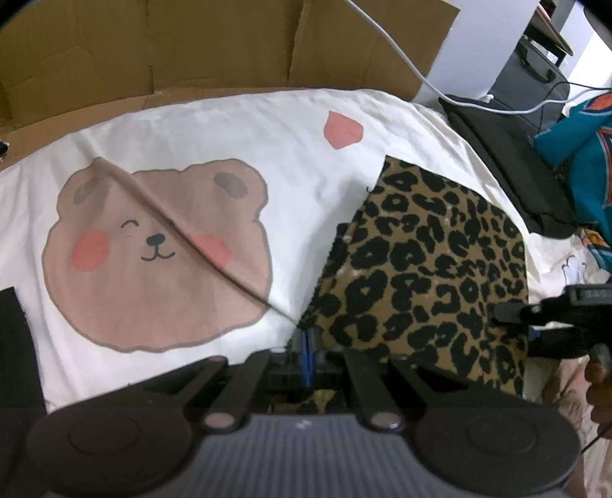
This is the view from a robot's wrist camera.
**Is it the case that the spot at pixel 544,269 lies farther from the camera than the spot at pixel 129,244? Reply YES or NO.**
YES

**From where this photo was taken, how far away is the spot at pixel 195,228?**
21.0 centimeters

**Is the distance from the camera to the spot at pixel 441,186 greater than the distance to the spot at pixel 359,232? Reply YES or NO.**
YES

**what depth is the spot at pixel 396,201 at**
21.6 centimeters

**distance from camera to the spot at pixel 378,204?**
21.2 centimeters

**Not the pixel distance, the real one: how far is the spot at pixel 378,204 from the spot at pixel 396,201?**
1.7 centimeters

